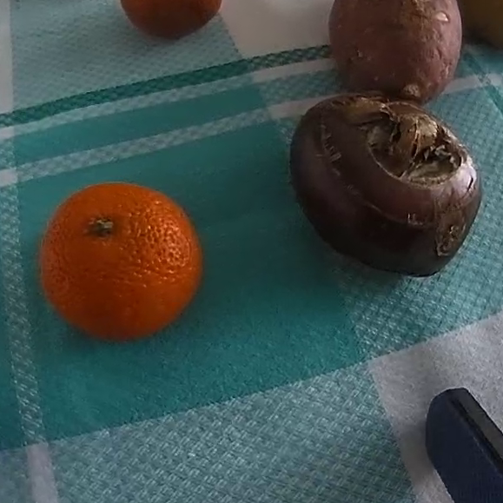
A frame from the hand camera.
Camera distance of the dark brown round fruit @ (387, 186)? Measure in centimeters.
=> 10.7 cm
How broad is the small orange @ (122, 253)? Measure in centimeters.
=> 3.4 cm
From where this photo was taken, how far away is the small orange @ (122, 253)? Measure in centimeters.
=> 10.2 cm
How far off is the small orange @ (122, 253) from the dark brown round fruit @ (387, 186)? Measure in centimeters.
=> 5.6 cm
